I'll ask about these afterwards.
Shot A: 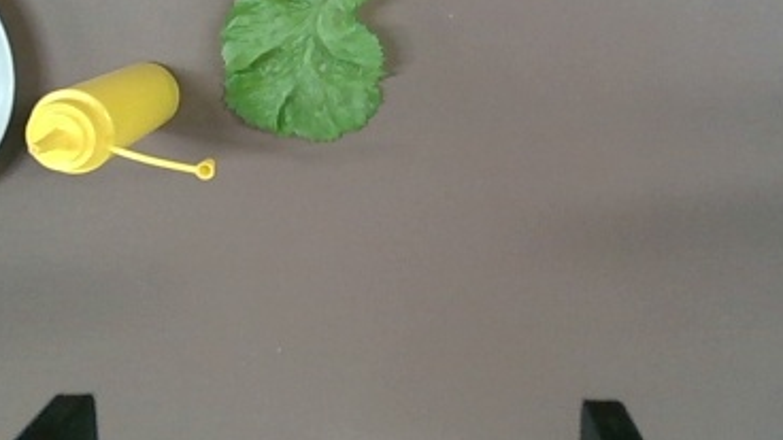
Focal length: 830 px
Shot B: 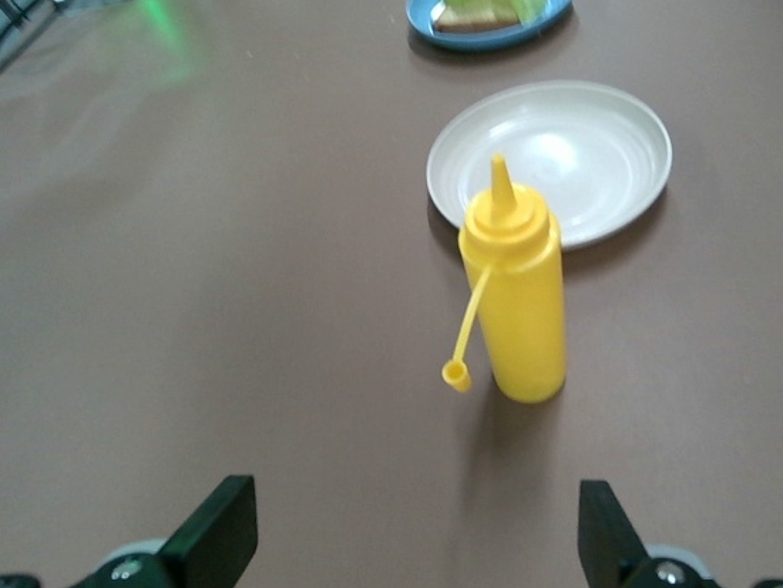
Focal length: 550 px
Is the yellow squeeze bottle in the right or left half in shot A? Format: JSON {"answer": "left"}
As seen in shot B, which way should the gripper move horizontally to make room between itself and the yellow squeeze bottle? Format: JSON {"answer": "left"}
